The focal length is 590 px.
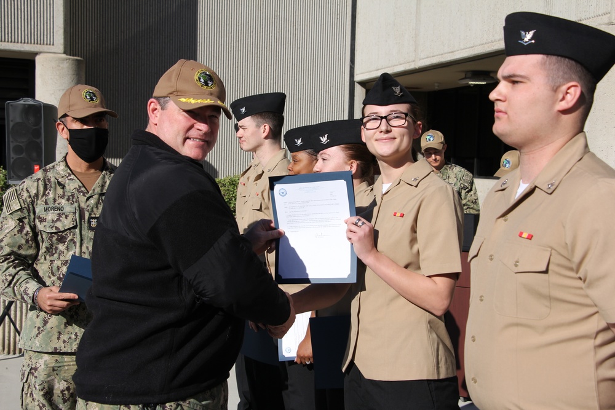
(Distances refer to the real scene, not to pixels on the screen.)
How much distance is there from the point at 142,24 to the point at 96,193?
30.5ft

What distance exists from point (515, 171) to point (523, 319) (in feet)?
2.04

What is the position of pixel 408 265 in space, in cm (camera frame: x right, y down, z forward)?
(43, 26, 252)

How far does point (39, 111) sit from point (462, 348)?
5196 millimetres

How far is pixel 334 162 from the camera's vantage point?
134 inches

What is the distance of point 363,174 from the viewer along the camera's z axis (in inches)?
137

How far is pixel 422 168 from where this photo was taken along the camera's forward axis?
8.81 feet

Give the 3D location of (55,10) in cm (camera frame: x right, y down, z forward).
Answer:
(-437, -337, 1029)

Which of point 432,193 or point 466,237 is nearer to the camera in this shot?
point 432,193

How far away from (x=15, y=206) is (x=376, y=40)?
9.88 metres

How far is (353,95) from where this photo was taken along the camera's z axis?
13469mm

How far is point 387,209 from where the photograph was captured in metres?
2.65

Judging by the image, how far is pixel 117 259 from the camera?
6.91 ft

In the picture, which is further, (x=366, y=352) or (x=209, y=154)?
(x=209, y=154)

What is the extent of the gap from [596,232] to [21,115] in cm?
662

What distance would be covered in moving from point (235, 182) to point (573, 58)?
32.8 feet

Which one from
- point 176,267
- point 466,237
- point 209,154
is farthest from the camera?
point 209,154

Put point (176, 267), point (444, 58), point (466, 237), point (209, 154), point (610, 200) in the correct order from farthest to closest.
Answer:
point (209, 154) > point (444, 58) > point (466, 237) > point (176, 267) > point (610, 200)

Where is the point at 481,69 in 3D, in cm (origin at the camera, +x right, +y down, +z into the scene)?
(315, -245, 1077)

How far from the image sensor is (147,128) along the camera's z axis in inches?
97.4

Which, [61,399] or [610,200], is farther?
[61,399]

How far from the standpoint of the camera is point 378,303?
2.57 meters

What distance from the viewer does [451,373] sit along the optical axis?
8.17ft
